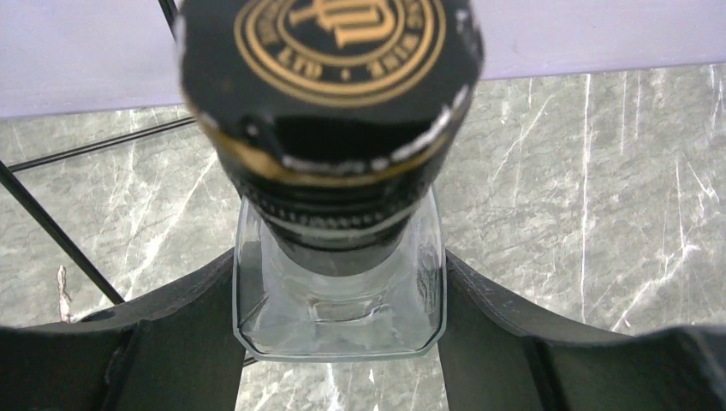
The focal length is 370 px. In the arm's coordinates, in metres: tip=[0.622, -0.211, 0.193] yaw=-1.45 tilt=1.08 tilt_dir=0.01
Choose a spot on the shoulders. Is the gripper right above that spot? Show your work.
Shoulders: at (341, 301)
Going straight down, the gripper lands at: (315, 263)
Offset right in the picture ≈ -0.004 m
Offset up in the picture ≈ -0.020 m
Picture right, in the arm's axes = (cos(yaw), sin(yaw)) = (cos(-1.45), sin(-1.45)) = (0.121, -0.993)
Picture up, in the arm's axes = (-sin(yaw), cos(yaw)) = (0.993, 0.121)
Move = offset right × picture right + offset up × picture up = -0.004 × (0.121, -0.993) + (-0.020) × (0.993, 0.121) = (-0.020, 0.002) m
New position = tip + move = (0.622, -0.211) + (-0.020, 0.002) = (0.602, -0.209) m
Distance to move = √((-0.020)² + 0.002²) = 0.02010 m
Lined up (within 0.02 m)? 0.02010 ≥ 0.02, so no
